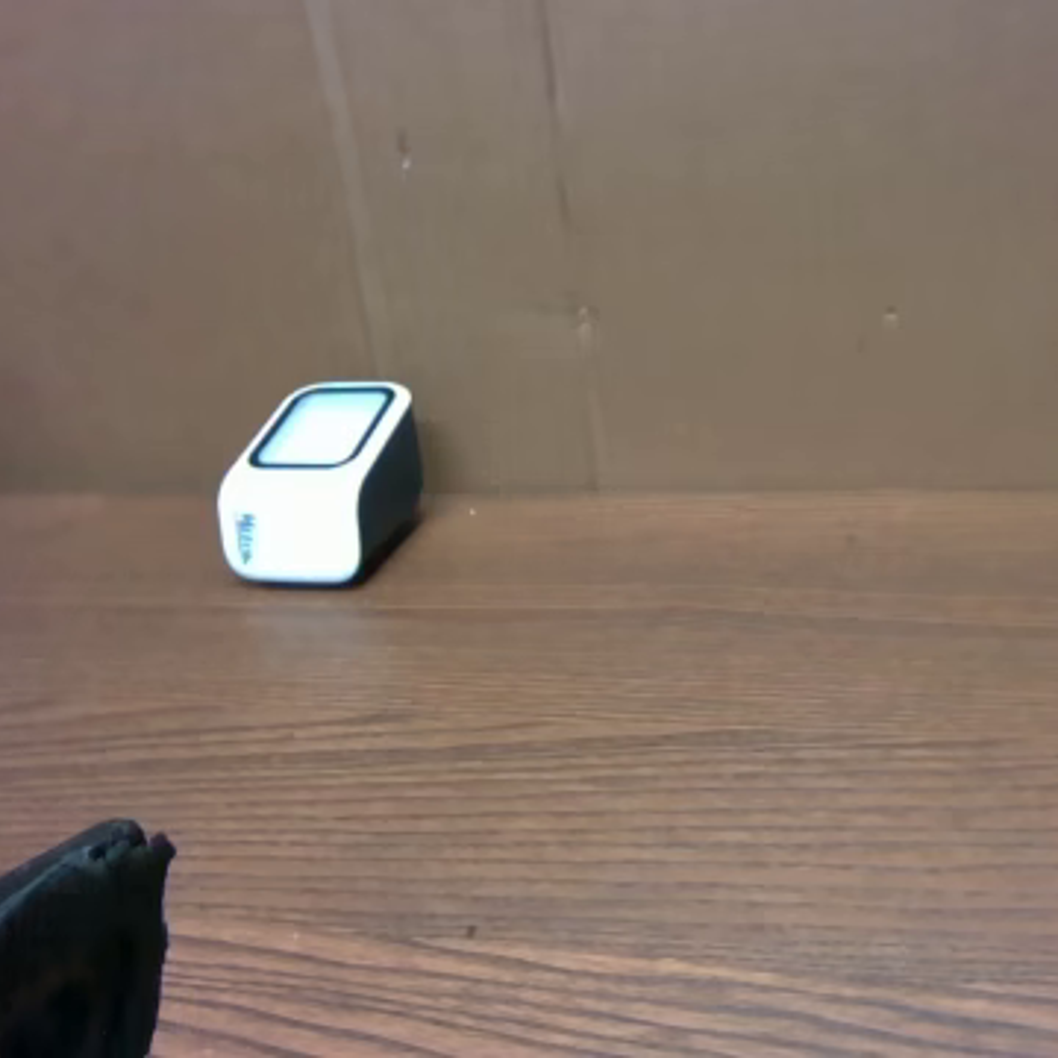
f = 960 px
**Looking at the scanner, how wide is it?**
117 millimetres

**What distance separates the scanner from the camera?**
538 millimetres

